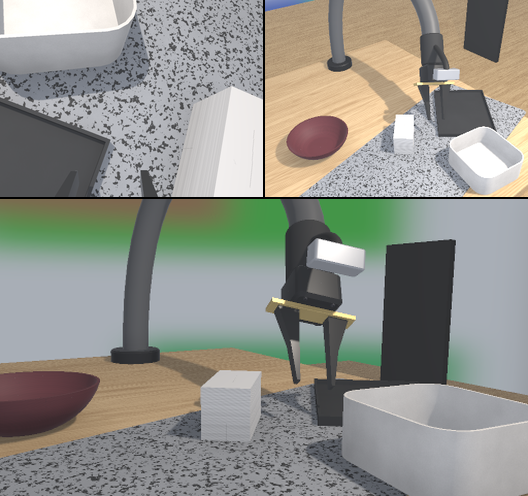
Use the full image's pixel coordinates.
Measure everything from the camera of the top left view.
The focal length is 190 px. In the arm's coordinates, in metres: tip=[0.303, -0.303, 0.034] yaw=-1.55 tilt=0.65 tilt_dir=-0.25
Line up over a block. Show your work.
Block: at (227, 154)
Spot straight below the gripper: (103, 171)
Error right in the picture ≈ 0.070 m
Error up in the picture ≈ 0.012 m
Picture right, in the arm's axes = (cos(yaw), sin(yaw)) = (cos(-1.55), sin(-1.55)) = (0.021, -1.000)
Picture up, in the arm's axes = (-sin(yaw), cos(yaw)) = (1.000, 0.021)
Move = error right * picture right + error up * picture up = 0.070 * (0.021, -1.000) + 0.012 * (1.000, 0.021) = (0.013, -0.070) m
Goal = tip + move = (0.303, -0.303) + (0.013, -0.070) = (0.316, -0.373) m
Length of the move = sqrt(0.013^2 + (-0.070)^2) = 0.071 m
Lined up to begin with (within 0.02 m)? 0.071 >= 0.02, so no
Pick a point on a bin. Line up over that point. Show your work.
Bin: at (47, 15)
Spot straight below the gripper: (103, 171)
Error right in the picture ≈ -0.055 m
Error up in the picture ≈ 0.135 m
Picture right, in the arm's axes = (cos(yaw), sin(yaw)) = (cos(-1.55), sin(-1.55)) = (0.021, -1.000)
Picture up, in the arm's axes = (-sin(yaw), cos(yaw)) = (1.000, 0.021)
Move = error right * picture right + error up * picture up = -0.055 * (0.021, -1.000) + 0.135 * (1.000, 0.021) = (0.134, 0.058) m
Goal = tip + move = (0.303, -0.303) + (0.134, 0.058) = (0.437, -0.245) m
Length of the move = sqrt(0.134^2 + 0.058^2) = 0.146 m
Lined up to begin with (within 0.02 m)? 0.146 >= 0.02, so no
